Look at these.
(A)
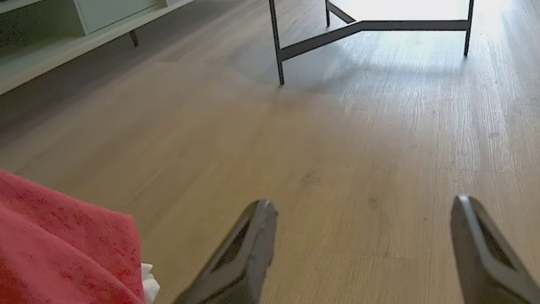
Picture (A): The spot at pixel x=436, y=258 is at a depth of 0.7 metres.
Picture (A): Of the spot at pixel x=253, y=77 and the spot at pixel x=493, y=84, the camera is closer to the spot at pixel x=493, y=84.
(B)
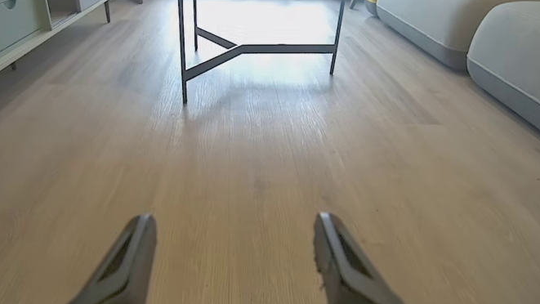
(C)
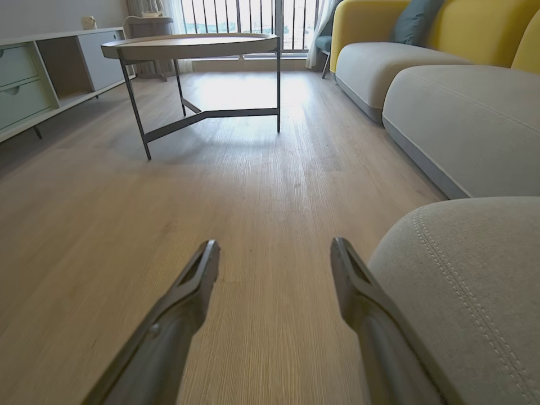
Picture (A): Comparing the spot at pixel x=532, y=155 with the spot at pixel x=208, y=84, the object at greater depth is the spot at pixel x=208, y=84.
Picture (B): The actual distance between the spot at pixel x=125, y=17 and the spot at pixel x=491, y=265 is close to 2.4 metres.
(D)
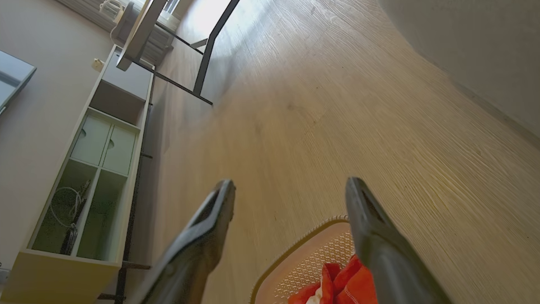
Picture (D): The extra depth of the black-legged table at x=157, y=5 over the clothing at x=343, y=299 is 0.7 metres.
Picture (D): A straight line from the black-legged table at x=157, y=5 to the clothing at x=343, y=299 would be 1.2 metres long.
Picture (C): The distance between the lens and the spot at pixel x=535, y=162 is 0.6 metres.
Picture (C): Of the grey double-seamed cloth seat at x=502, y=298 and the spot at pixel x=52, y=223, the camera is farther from the spot at pixel x=52, y=223.
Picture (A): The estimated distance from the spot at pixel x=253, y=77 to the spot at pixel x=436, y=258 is 1.0 metres.
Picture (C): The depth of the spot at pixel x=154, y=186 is 1.1 metres.
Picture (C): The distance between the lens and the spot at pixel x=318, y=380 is 0.5 metres.
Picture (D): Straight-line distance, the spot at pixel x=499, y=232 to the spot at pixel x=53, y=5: 3.7 metres.
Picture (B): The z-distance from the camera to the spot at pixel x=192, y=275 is 0.7 metres.
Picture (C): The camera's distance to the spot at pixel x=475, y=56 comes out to 1.4 metres.
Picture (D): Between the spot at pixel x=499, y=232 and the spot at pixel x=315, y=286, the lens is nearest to the spot at pixel x=499, y=232.
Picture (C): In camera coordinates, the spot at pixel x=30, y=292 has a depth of 0.7 metres.
